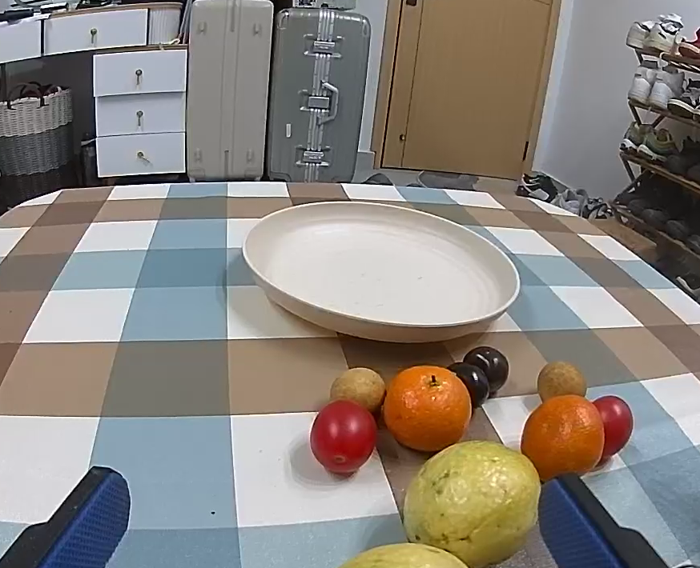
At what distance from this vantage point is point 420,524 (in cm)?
17.3

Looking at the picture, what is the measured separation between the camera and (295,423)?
26.0 centimetres

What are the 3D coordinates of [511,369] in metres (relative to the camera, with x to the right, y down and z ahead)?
(0.113, 0.058, 0.326)

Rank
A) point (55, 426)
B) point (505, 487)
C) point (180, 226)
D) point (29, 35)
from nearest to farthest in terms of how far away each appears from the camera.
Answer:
point (505, 487)
point (55, 426)
point (180, 226)
point (29, 35)

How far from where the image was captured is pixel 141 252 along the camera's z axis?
42.4 cm

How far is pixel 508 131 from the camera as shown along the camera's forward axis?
2.711 metres

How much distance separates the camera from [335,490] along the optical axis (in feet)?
0.729

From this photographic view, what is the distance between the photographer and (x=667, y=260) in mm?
1722

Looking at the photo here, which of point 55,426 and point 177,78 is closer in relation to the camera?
point 55,426

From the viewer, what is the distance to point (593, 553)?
6.7 cm

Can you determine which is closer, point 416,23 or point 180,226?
point 180,226

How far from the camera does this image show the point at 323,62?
1792 millimetres

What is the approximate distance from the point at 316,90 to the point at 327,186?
4.457ft

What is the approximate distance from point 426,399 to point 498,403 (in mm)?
79

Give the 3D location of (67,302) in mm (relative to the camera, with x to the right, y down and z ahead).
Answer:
(-218, 10, 337)

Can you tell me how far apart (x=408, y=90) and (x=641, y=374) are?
243.4cm

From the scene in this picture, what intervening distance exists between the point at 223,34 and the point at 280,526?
1919 millimetres

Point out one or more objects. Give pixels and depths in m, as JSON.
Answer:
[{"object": "checked tablecloth", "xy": [42, 340], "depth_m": 0.292}, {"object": "cream plate", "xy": [381, 270], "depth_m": 0.414}, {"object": "yellow-green fruit", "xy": [470, 496], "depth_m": 0.166}]
